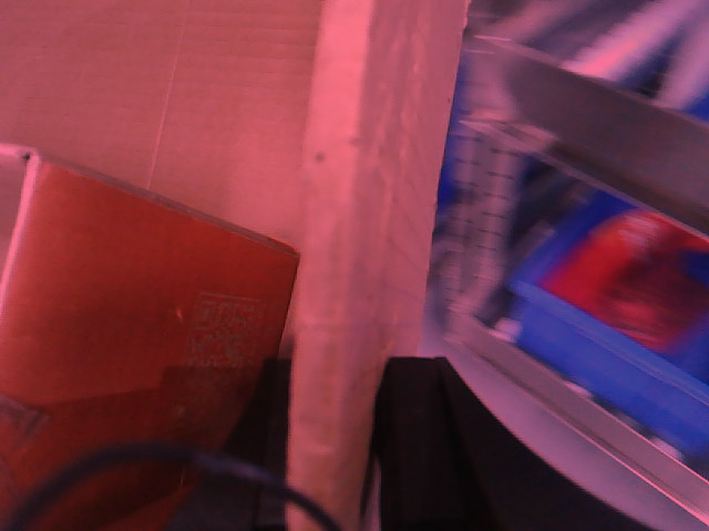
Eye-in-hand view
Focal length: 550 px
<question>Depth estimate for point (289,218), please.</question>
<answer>About 26.8 centimetres.</answer>
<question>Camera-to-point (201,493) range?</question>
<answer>About 7.5 centimetres.</answer>
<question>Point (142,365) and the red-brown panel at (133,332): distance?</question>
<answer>About 1.9 centimetres.</answer>
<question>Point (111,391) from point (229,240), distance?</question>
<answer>About 5.7 centimetres.</answer>
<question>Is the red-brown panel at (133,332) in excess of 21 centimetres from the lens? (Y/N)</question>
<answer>N.</answer>
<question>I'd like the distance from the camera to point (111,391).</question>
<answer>About 14.0 centimetres.</answer>
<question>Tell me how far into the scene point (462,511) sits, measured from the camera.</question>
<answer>About 7.4 centimetres.</answer>
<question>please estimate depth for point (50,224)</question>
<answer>About 11.7 centimetres.</answer>
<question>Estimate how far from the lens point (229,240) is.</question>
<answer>About 17.5 centimetres.</answer>
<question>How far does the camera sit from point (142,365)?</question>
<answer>About 14.4 centimetres.</answer>
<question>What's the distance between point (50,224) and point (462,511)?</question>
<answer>About 9.9 centimetres.</answer>
